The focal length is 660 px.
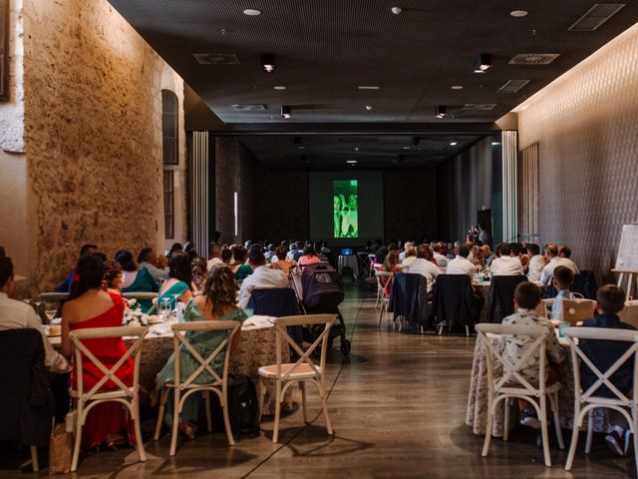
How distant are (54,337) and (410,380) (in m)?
3.29

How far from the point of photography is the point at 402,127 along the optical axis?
15.7m

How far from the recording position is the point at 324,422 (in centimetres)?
495

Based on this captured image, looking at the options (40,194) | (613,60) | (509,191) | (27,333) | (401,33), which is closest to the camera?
(27,333)

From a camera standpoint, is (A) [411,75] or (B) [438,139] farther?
(B) [438,139]

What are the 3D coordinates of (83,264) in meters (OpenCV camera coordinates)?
(-1.46, 0.16, 4.11)

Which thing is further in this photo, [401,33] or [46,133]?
[401,33]

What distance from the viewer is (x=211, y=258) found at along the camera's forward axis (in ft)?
35.1

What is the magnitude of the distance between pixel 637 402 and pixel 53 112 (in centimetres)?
608

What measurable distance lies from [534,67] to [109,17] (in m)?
6.33

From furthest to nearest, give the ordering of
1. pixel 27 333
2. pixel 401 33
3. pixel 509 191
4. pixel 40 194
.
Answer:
pixel 509 191 → pixel 401 33 → pixel 40 194 → pixel 27 333

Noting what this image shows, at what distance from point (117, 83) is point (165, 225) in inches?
220

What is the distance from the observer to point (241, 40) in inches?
350

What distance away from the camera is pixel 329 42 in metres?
8.92

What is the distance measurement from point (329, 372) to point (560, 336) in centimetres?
286

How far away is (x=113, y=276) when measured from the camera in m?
5.49

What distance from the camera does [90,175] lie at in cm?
812

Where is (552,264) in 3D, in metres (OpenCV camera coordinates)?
(3.02, 0.33, 8.60)

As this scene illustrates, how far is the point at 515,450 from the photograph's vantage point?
14.0 feet

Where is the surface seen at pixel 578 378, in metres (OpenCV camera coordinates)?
(1.53, 0.82, 3.92)

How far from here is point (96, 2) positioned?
27.2 feet

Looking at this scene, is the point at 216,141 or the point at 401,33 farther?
the point at 216,141

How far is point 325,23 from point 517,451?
569 cm
